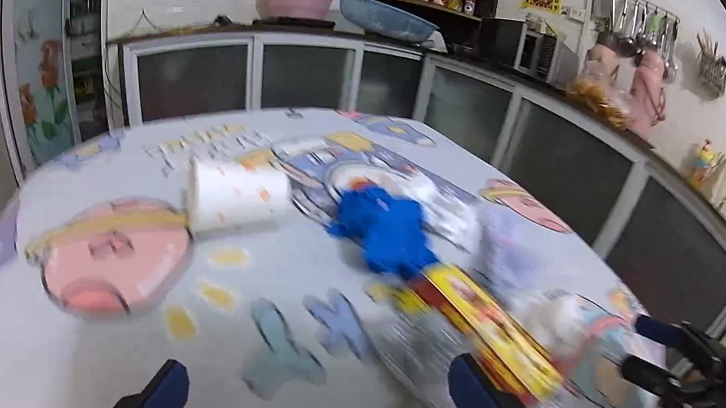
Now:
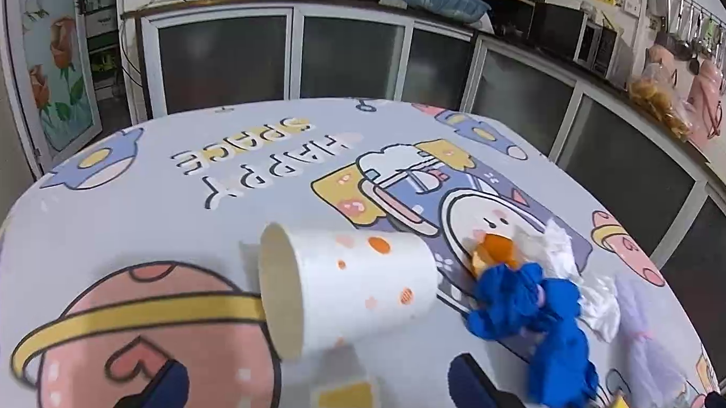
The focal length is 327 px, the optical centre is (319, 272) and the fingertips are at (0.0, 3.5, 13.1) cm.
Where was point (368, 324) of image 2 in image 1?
[239, 210]
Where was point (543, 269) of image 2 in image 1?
[391, 194]
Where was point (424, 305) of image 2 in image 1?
[280, 205]
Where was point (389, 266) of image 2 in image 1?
[254, 178]
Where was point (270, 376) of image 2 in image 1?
[185, 248]
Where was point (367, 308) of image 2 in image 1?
[236, 196]
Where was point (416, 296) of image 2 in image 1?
[273, 197]
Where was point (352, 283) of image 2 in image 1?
[228, 182]
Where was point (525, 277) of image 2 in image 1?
[367, 194]
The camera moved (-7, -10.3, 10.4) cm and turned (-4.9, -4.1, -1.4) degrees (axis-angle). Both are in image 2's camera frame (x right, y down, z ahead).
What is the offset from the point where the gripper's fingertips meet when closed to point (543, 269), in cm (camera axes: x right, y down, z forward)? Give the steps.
Same point in image 1: (391, 194)
Lens distortion: too large to triangulate
Estimated depth ≈ 21.8 cm
Right of the camera ≈ 18.1 cm
Down from the camera ≈ -0.2 cm
From the fingertips = (right, down, depth) − fingertips = (18.1, -0.2, 21.8) − (0.0, 3.5, 13.1) = (18.1, -3.7, 8.7) cm
Would closing now pinch that exact spot? no
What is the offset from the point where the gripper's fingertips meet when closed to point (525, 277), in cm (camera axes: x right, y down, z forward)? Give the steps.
Same point in image 1: (367, 194)
Lens distortion: too large to triangulate
Estimated depth ≈ 18.6 cm
Right of the camera ≈ 13.7 cm
Down from the camera ≈ 0.3 cm
From the fingertips = (right, down, depth) − fingertips = (13.7, 0.3, 18.6) − (0.0, 3.5, 13.1) = (13.7, -3.2, 5.5) cm
Would closing now pinch that exact spot? no
